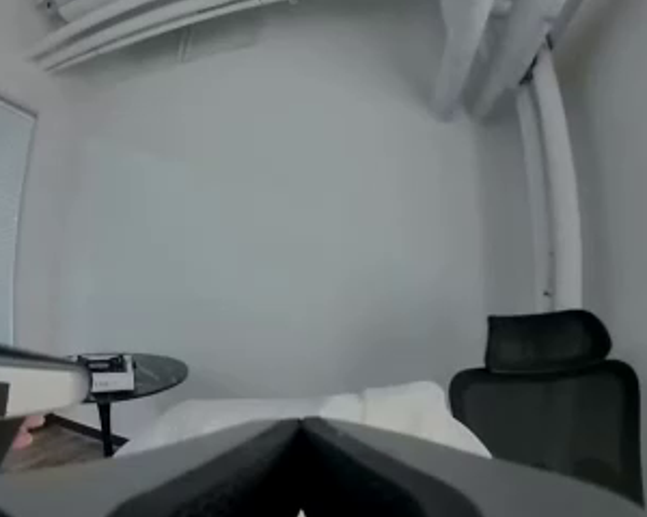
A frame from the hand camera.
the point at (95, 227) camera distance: 2008 millimetres
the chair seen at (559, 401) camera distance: 708 millimetres
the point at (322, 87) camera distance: 1808 millimetres
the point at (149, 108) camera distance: 2023 millimetres
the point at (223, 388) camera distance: 1740 millimetres
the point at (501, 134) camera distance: 1611 millimetres
